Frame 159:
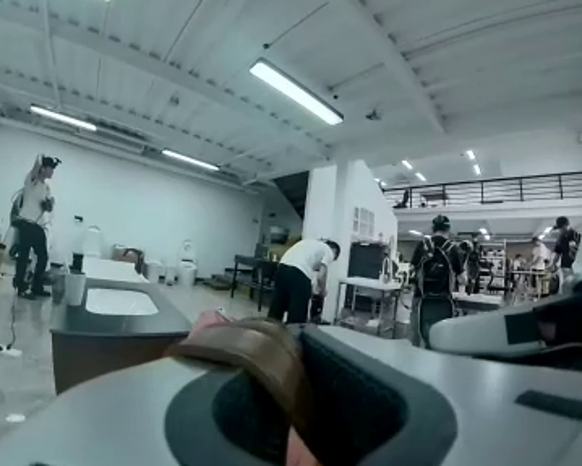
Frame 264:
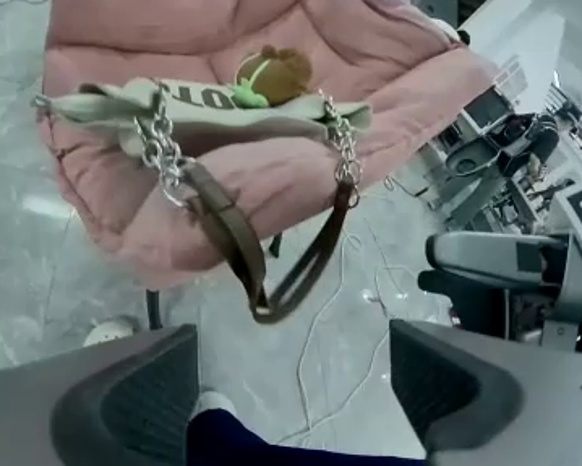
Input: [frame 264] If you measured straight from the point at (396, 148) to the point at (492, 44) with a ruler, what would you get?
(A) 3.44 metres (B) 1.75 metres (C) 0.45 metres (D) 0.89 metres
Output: A
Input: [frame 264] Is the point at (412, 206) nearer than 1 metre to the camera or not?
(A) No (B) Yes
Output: A
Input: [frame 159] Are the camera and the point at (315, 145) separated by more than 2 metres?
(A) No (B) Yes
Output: B
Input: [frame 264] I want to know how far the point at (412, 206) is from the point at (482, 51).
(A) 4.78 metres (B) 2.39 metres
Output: B
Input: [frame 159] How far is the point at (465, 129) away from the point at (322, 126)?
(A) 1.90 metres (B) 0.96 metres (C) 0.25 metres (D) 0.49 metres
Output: A
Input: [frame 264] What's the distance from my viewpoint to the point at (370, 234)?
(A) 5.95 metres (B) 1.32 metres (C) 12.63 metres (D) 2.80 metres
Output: B
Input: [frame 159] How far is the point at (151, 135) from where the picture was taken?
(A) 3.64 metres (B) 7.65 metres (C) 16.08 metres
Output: A
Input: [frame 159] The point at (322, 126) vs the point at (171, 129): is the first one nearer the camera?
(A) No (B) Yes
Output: B
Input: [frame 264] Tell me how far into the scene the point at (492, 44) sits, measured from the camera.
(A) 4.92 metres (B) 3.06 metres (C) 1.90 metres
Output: C
